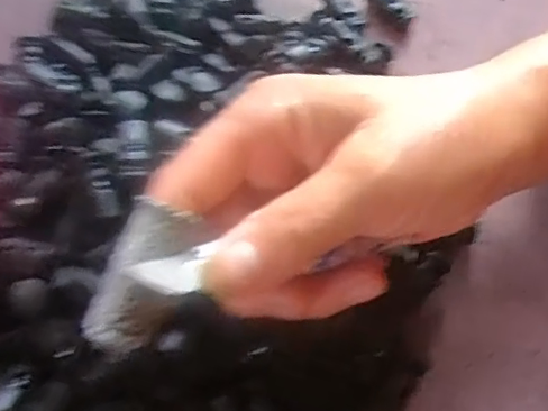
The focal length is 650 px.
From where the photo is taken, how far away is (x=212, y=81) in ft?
0.864

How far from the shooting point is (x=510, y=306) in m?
0.268

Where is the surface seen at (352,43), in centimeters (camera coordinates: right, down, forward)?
(3.6, -7.5, 29.4)

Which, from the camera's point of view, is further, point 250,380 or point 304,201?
point 250,380

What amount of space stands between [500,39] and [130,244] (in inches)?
8.61

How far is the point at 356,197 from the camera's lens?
0.602 ft

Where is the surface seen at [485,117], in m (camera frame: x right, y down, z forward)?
(0.066, -0.027, 0.198)

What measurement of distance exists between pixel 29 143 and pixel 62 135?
0.052 feet

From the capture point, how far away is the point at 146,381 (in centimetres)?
23.1

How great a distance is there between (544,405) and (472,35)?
6.94 inches

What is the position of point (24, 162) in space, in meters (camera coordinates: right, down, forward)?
(-0.100, -0.018, 0.263)

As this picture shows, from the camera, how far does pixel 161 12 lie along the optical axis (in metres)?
0.297

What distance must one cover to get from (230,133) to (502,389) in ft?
0.478

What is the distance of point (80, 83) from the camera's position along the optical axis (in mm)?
282

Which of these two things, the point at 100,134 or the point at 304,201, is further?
the point at 100,134

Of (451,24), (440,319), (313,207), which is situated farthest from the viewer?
(451,24)

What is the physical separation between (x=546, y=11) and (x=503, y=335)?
170 mm

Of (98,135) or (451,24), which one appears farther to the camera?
(451,24)

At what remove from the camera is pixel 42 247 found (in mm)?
239

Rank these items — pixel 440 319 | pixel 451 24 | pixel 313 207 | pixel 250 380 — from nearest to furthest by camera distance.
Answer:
pixel 313 207
pixel 250 380
pixel 440 319
pixel 451 24

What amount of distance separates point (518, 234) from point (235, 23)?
6.25 inches

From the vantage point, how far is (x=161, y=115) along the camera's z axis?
260 mm

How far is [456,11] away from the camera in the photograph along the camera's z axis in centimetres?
32.1
